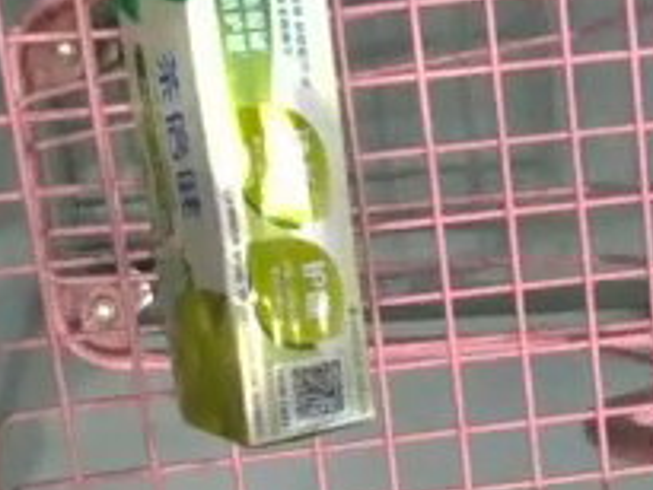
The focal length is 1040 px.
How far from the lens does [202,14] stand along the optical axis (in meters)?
0.266

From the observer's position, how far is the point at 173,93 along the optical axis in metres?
0.276

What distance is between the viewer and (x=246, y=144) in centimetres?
27.0

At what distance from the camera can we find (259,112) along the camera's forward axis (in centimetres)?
27.0

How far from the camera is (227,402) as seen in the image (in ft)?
0.905

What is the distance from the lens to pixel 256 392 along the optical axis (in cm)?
27.1

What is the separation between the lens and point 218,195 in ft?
0.879

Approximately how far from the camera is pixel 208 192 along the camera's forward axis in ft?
0.891

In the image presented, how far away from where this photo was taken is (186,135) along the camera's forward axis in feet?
0.904
